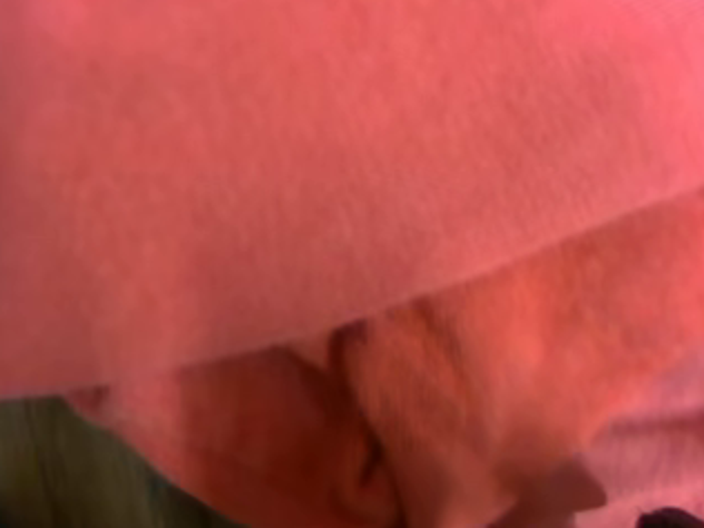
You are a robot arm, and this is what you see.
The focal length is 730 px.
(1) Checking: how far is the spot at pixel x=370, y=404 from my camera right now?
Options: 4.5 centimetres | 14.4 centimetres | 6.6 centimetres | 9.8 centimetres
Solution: 9.8 centimetres
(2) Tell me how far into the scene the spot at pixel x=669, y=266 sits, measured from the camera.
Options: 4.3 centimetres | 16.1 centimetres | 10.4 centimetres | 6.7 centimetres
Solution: 10.4 centimetres
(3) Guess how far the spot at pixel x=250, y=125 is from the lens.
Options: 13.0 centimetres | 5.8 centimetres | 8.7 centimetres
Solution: 8.7 centimetres
